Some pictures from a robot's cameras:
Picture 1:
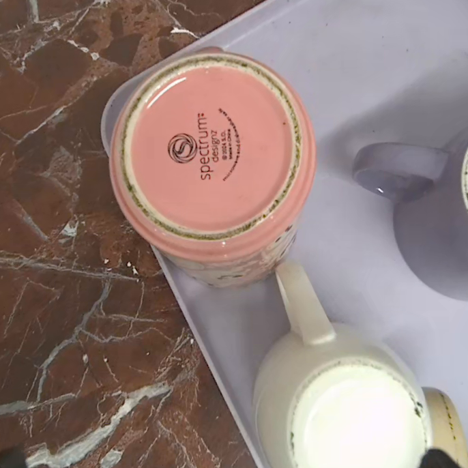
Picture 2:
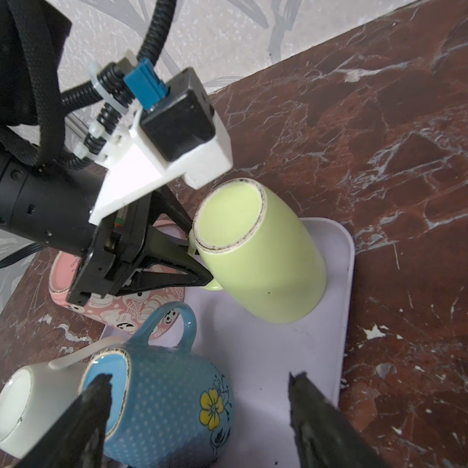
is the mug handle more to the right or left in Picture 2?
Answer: Left
